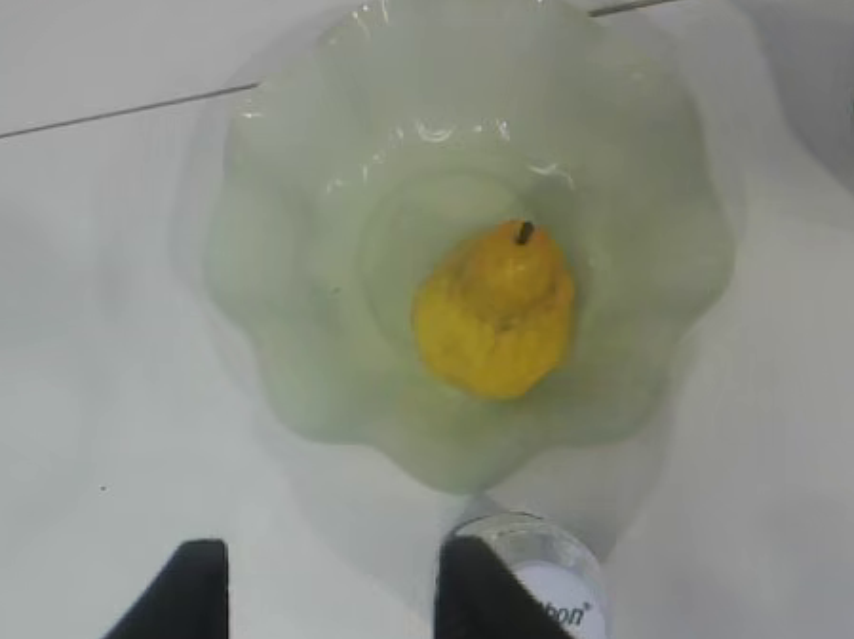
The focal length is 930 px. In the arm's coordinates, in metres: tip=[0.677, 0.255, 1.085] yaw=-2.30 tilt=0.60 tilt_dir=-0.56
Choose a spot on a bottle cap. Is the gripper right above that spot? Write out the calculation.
Bottle cap: at (556, 584)
Going straight down, the gripper lands at: (401, 583)
Gap right in the picture ~ 0.045 m
Gap up in the picture ~ 0.002 m
Picture right, in the arm's axes = (cos(yaw), sin(yaw)) = (cos(-2.30), sin(-2.30)) = (-0.666, -0.746)
Picture up, in the arm's axes = (-sin(yaw), cos(yaw)) = (0.746, -0.666)
Move = gap right * picture right + gap up * picture up = 0.045 * (-0.666, -0.746) + 0.002 * (0.746, -0.666) = (-0.028, -0.035) m
Goal = tip + move = (0.677, 0.255) + (-0.028, -0.035) = (0.649, 0.220) m
Distance to move = sqrt((-0.028)**2 + (-0.035)**2) = 0.045 m
Lined up (within 0.02 m)? 0.045 >= 0.02, so no
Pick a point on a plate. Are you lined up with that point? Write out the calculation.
Plate: at (272, 242)
Going straight down, the gripper lands at: (401, 583)
Gap right in the picture ~ -0.055 m
Gap up in the picture ~ 0.151 m
Picture right, in the arm's axes = (cos(yaw), sin(yaw)) = (cos(-2.30), sin(-2.30)) = (-0.666, -0.746)
Picture up, in the arm's axes = (-sin(yaw), cos(yaw)) = (0.746, -0.666)
Move = gap right * picture right + gap up * picture up = -0.055 * (-0.666, -0.746) + 0.151 * (0.746, -0.666) = (0.149, -0.060) m
Goal = tip + move = (0.677, 0.255) + (0.149, -0.060) = (0.826, 0.195) m
Distance to move = sqrt(0.149**2 + (-0.060)**2) = 0.161 m
Lined up (within 0.02 m)? 0.161 >= 0.02, so no
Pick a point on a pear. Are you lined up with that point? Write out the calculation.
Pear: at (493, 312)
Going straight down, the gripper lands at: (401, 583)
Gap right in the picture ~ 0.041 m
Gap up in the picture ~ 0.105 m
Picture right, in the arm's axes = (cos(yaw), sin(yaw)) = (cos(-2.30), sin(-2.30)) = (-0.666, -0.746)
Picture up, in the arm's axes = (-sin(yaw), cos(yaw)) = (0.746, -0.666)
Move = gap right * picture right + gap up * picture up = 0.041 * (-0.666, -0.746) + 0.105 * (0.746, -0.666) = (0.051, -0.101) m
Goal = tip + move = (0.677, 0.255) + (0.051, -0.101) = (0.728, 0.154) m
Distance to move = sqrt(0.051**2 + (-0.101)**2) = 0.113 m
Lined up (within 0.02 m)? 0.113 >= 0.02, so no
